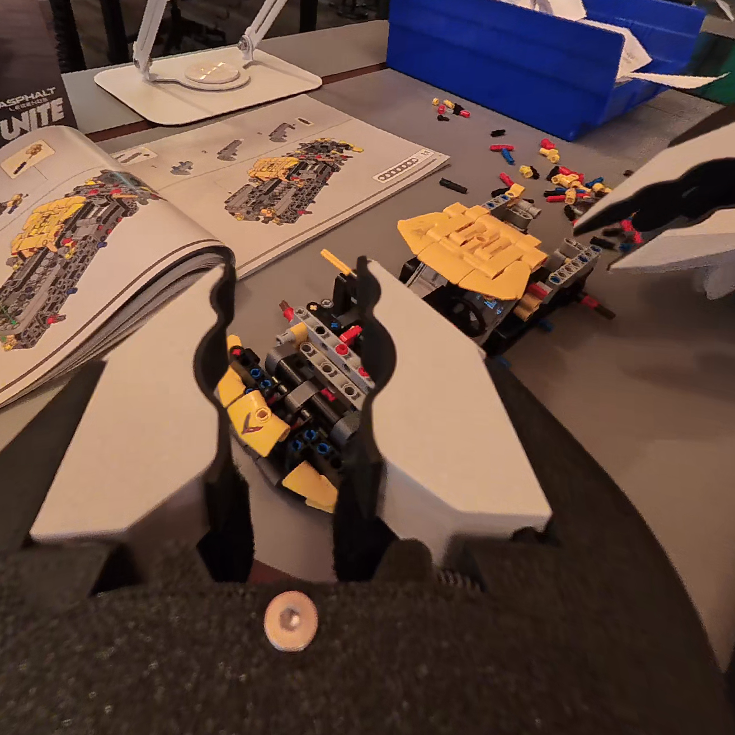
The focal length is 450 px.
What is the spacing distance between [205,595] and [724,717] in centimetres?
5.6

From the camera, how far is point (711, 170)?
25.0 centimetres

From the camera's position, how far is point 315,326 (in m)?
0.22

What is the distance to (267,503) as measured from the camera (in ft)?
0.65

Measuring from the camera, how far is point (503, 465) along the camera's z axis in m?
0.08

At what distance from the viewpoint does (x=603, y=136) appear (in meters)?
0.50

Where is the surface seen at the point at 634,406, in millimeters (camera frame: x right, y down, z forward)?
(137, 17, 270)

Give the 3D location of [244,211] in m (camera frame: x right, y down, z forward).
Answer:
(-0.095, -0.118, 0.312)

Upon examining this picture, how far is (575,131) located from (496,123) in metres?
0.08

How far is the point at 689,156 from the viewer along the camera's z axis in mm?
249

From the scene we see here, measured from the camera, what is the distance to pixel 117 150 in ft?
1.13

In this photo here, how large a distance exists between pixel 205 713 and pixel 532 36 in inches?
21.92

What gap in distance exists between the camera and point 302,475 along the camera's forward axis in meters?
0.19

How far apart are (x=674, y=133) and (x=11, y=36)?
65.7 centimetres

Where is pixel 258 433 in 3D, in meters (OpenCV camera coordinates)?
(-0.047, 0.025, 0.184)

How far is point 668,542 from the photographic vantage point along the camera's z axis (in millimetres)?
225
